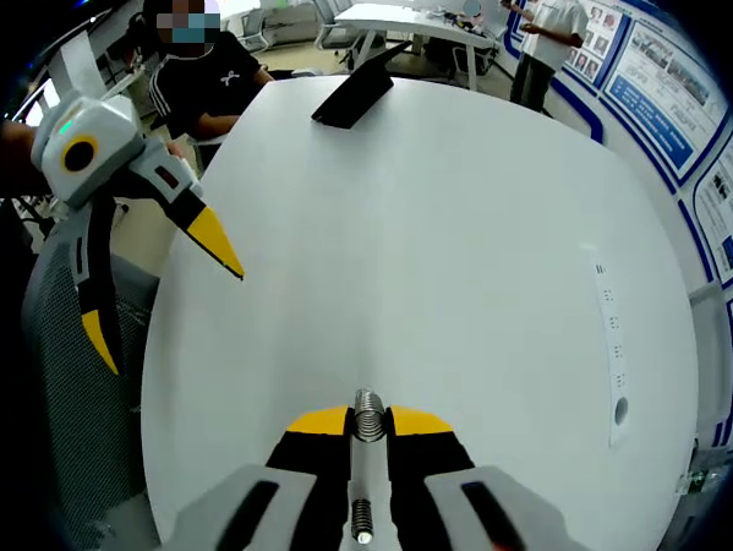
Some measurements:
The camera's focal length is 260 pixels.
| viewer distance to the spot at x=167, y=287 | 9.1 in |
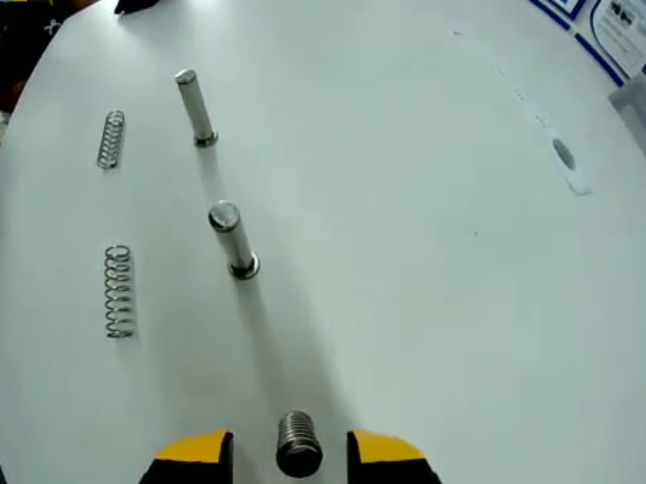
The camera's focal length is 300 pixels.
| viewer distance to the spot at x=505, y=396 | 5.7 in |
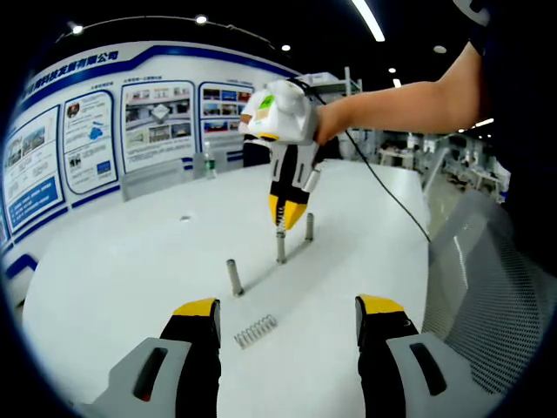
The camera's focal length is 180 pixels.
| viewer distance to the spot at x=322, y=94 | 95.0 in |
